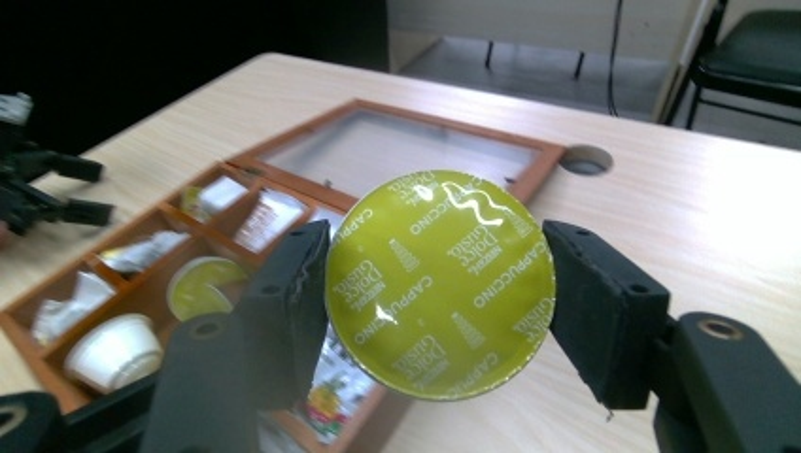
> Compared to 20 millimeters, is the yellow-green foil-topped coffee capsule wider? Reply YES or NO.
YES.
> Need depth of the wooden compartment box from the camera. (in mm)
I'd say 387 millimeters.
